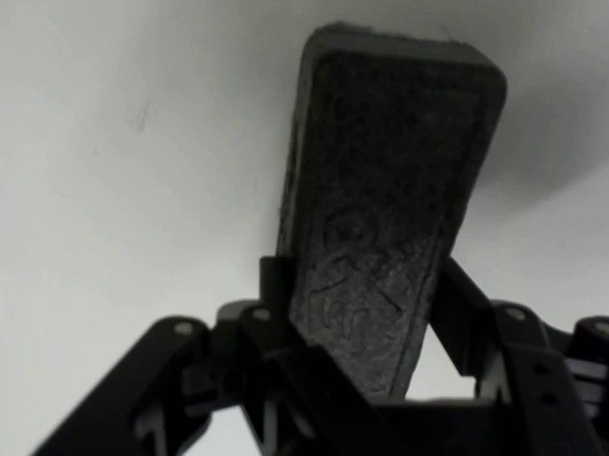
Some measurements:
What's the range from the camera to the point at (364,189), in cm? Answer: Around 14 centimeters
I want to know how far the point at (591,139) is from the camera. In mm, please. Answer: Around 181 millimeters
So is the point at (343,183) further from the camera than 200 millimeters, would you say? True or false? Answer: False
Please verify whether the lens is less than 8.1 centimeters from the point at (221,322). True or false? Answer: False
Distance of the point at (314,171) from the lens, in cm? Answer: Around 14 centimeters
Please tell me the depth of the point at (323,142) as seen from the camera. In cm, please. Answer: Around 13 centimeters
